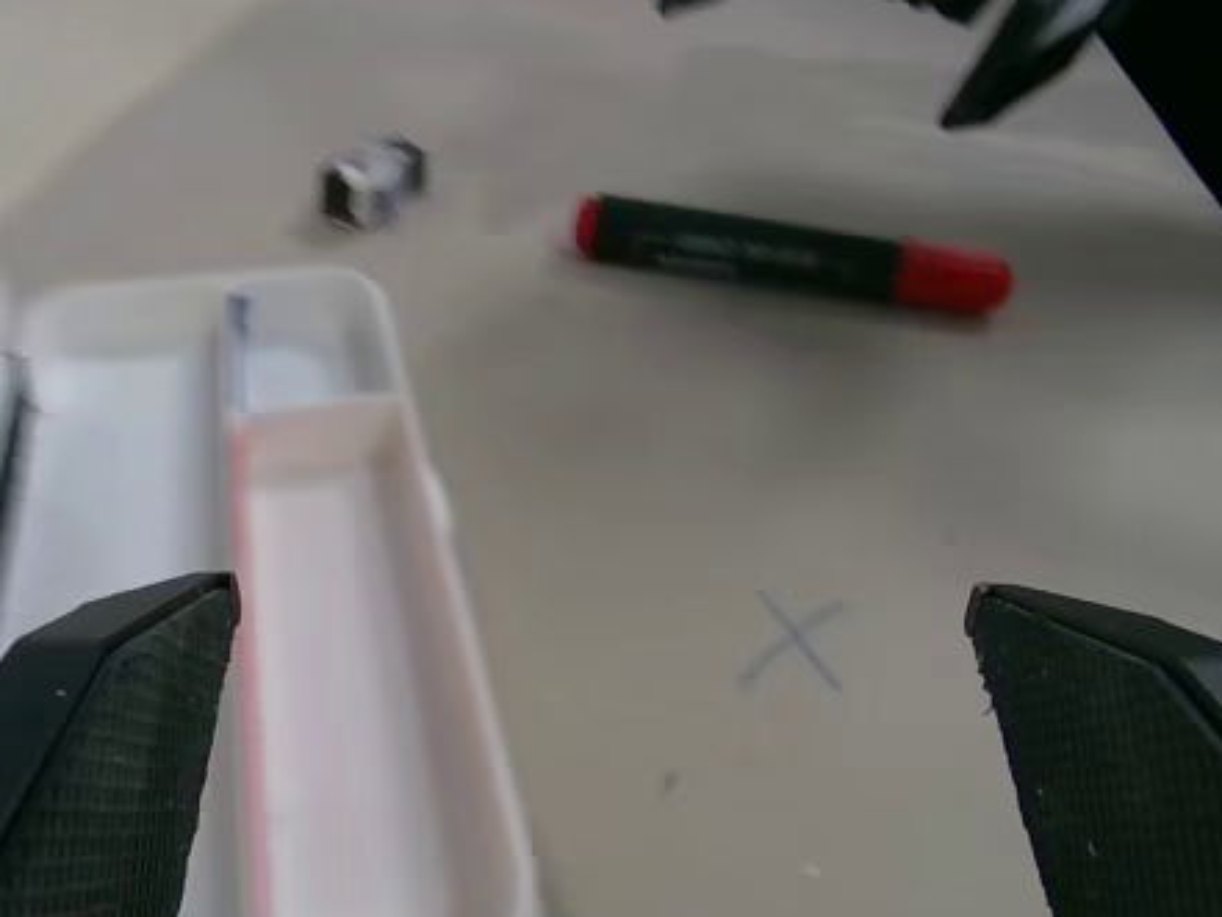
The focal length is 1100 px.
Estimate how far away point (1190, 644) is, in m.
0.079
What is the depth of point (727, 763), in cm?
19.5
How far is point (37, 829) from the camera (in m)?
0.063
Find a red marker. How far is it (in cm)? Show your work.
Location: (633, 234)
Opposite edges: (575, 224), (1010, 289)
Apparent size = sqrt((1010 - 575)**2 + (289 - 224)**2) = 440 px
Physical size ~ 12.4 cm
Distance from the camera = focal length * physical size / apparent size = 1100 * 12.4 / 440 = 31.0 cm
